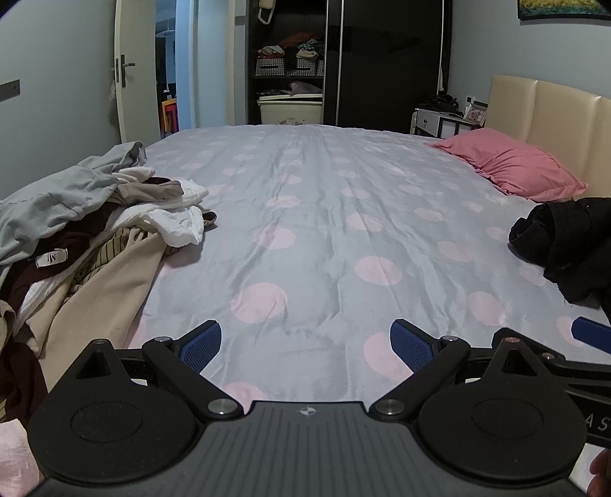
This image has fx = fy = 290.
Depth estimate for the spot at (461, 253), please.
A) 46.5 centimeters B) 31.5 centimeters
A
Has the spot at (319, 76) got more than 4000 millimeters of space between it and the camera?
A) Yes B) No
B
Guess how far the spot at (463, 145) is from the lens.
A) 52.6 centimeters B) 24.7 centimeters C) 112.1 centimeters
C
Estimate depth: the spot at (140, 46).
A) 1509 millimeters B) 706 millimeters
A
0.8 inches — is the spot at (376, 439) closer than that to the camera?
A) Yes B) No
B
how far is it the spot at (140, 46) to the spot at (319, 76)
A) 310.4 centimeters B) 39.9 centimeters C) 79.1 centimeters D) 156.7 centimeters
D
